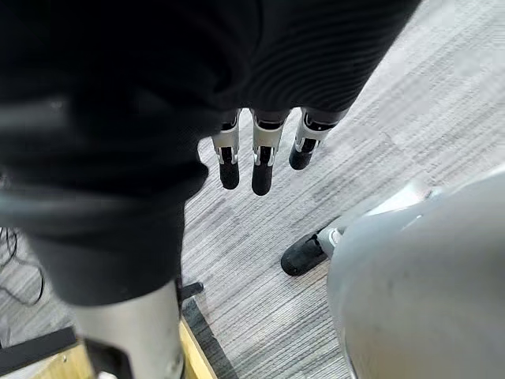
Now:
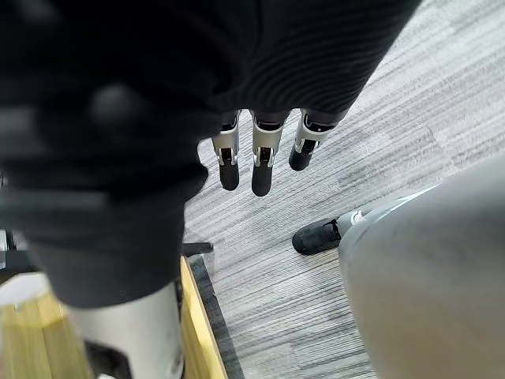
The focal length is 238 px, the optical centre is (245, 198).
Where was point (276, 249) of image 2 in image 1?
[267, 275]
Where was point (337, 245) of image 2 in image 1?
[324, 260]
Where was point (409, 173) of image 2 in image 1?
[378, 178]
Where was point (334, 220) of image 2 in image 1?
[315, 235]
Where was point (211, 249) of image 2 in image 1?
[202, 289]
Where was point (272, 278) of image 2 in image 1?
[269, 306]
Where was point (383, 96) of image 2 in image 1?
hidden
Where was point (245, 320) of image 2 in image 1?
[250, 358]
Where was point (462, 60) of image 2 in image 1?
[403, 66]
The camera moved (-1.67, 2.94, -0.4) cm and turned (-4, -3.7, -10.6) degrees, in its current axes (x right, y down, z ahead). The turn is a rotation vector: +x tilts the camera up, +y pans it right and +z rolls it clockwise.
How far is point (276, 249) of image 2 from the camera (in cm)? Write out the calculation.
In image 1: (267, 275)
Lens distortion: small
Without the rotation = (267, 275) rotated by (4, 3.7, 10.6) degrees = (269, 262)
Disparity in y = 262 - 249 = 13 px
Pixels from centre = 262 - 198 = 64 px
Depth = (focal length * move down - pixels from centre * move ahead) / disparity = (238 * 2.94 - 64 * (-0.4)) / 13 = (699.72 - (-25.6)) / 13 = 725.32 / 13 = 55.8 cm
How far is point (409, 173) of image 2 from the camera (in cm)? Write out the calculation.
In image 1: (378, 178)
Lens distortion: small
Without the rotation = (378, 178) rotated by (4, 3.7, 10.6) degrees = (403, 188)
Disparity in y = 188 - 173 = 15 px
Pixels from centre = 188 - 198 = -10 px
Depth = (focal length * move down - pixels from centre * move ahead) / disparity = (238 * 2.94 - (-10) * (-0.4)) / 15 = (699.72 - 4) / 15 = 695.72 / 15 = 46.4 cm
